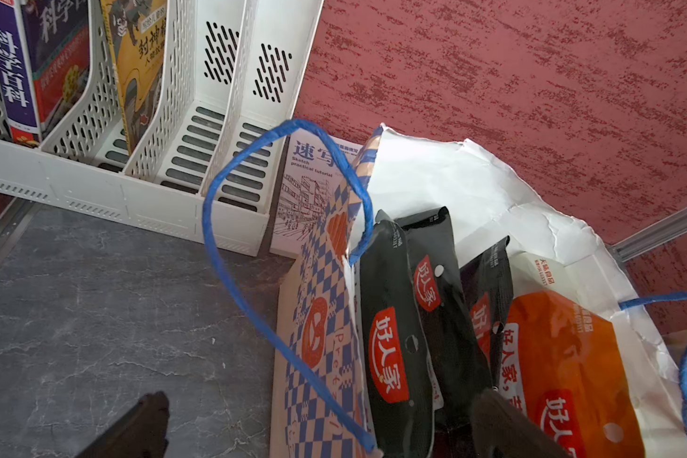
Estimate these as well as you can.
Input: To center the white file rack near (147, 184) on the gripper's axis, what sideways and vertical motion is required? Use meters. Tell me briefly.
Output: Go 0.187 meters left and 0.027 meters down.
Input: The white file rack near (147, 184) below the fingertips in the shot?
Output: No.
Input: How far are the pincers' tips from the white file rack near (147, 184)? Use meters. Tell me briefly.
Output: About 0.323 meters.
